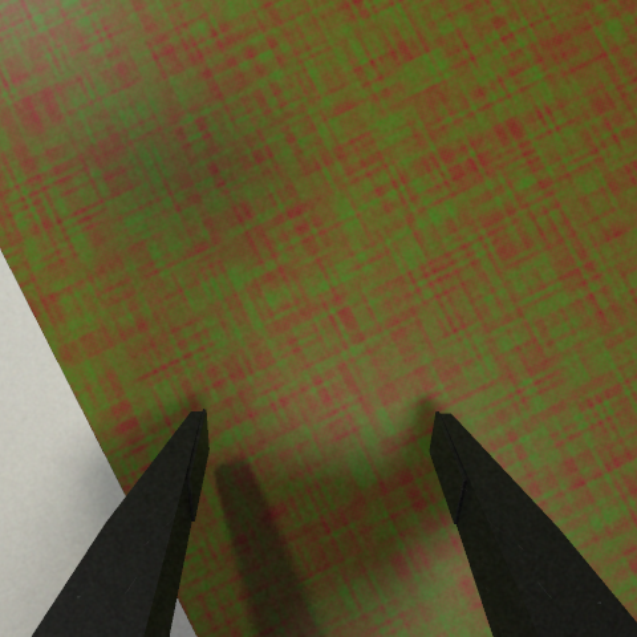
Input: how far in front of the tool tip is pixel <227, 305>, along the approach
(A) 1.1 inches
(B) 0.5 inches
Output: A
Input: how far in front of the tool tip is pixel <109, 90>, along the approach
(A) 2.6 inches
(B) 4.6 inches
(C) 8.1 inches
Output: A
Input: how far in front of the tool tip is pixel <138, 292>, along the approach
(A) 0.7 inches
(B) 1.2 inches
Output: B
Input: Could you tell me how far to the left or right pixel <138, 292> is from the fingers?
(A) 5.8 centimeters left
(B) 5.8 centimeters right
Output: A
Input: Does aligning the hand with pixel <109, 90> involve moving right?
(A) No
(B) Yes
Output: A
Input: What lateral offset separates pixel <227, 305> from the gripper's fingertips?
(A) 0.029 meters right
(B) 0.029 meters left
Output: B
